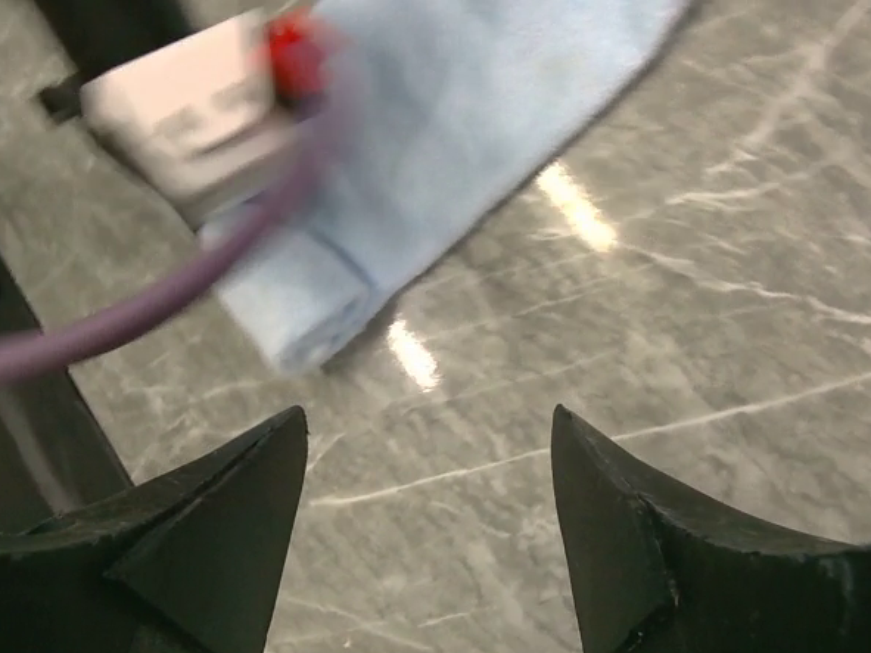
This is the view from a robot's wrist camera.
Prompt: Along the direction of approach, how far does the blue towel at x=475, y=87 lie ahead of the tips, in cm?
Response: 22.7 cm

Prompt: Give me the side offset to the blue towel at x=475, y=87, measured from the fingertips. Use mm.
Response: right by 19 mm

